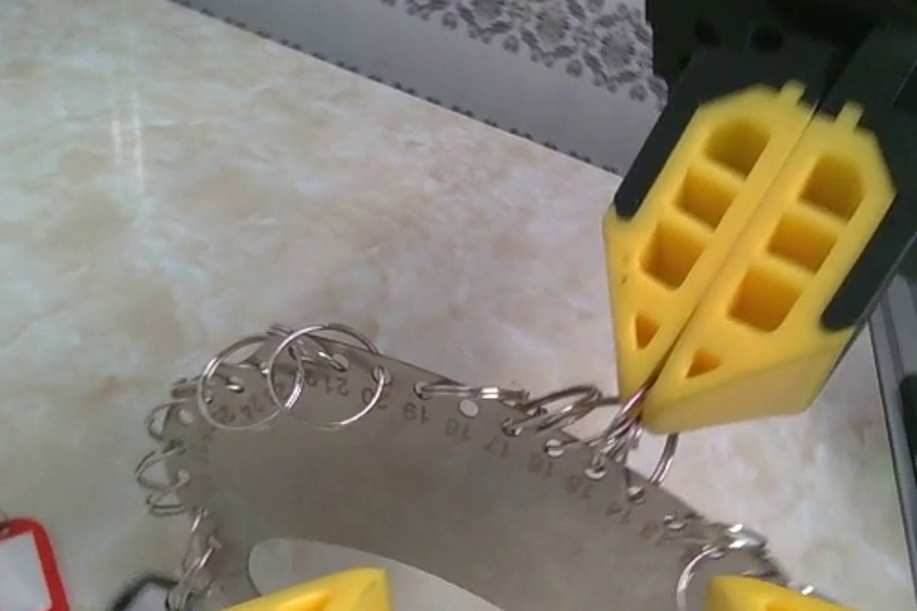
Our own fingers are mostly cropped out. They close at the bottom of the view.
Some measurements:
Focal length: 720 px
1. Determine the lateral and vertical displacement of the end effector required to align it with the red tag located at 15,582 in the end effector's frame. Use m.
left: 0.17 m, down: 0.09 m
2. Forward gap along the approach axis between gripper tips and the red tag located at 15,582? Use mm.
98 mm
